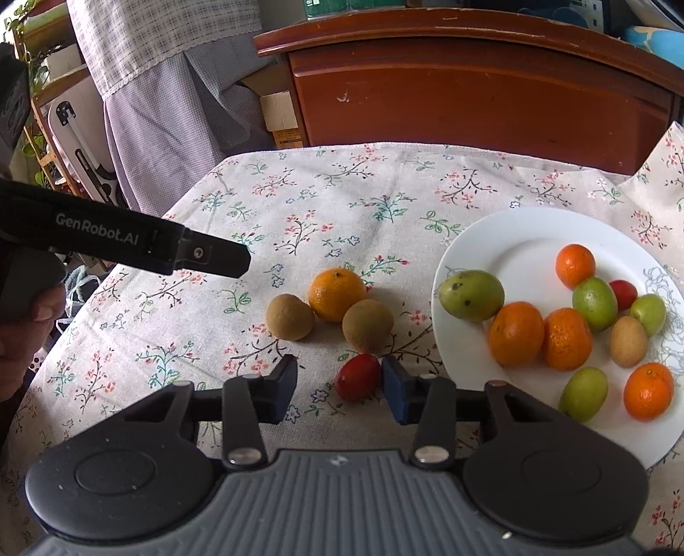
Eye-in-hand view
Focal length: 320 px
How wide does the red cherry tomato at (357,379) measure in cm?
2.6 cm
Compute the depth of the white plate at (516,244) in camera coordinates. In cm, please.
20.3 cm
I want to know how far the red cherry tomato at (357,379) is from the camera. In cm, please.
14.8 cm
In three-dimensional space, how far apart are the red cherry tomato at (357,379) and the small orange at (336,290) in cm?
5.7 cm
